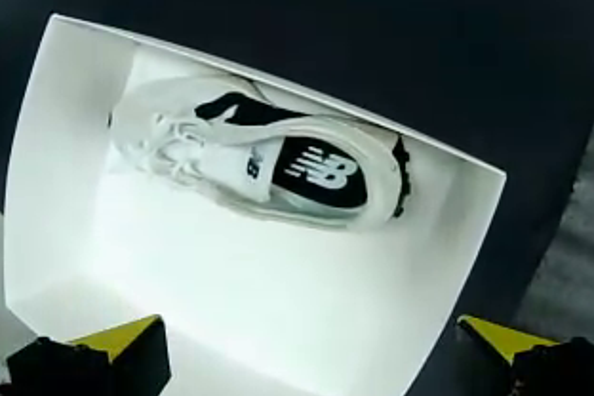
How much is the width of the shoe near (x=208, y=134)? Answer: roughly 3.4in
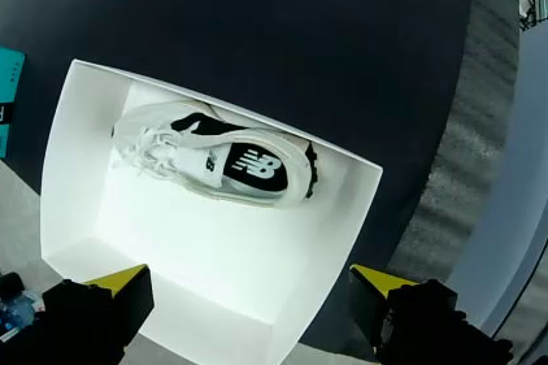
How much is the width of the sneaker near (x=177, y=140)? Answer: roughly 3.4in
